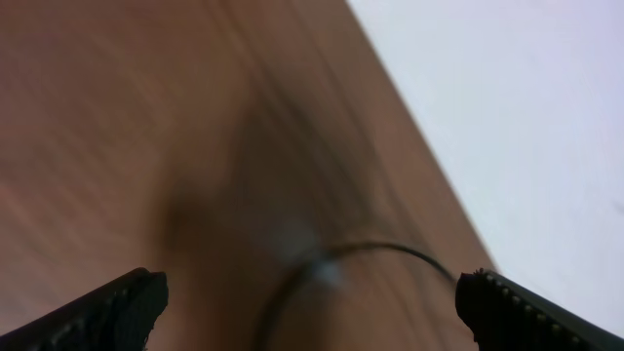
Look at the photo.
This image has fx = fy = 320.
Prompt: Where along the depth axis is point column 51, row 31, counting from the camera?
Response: Around 18.0 centimetres.

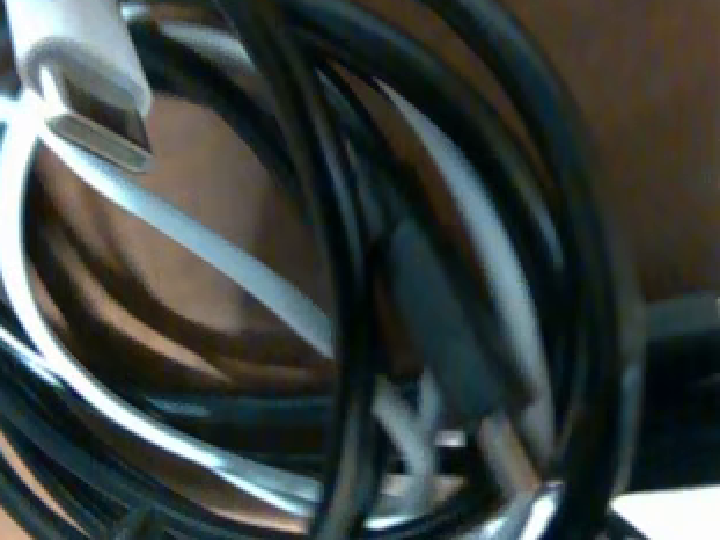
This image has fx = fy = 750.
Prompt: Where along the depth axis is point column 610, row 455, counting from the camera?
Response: Around 8.7 centimetres.

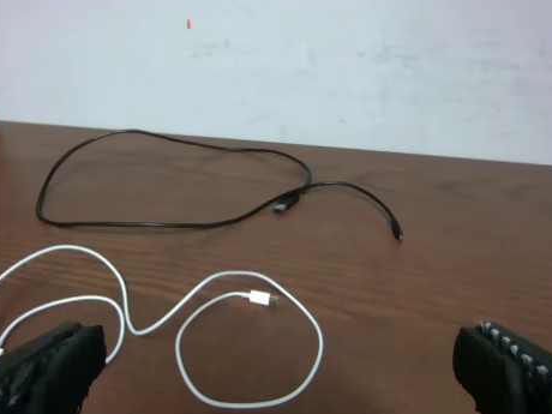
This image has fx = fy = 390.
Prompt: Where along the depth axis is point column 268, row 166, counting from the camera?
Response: Around 54.8 centimetres.

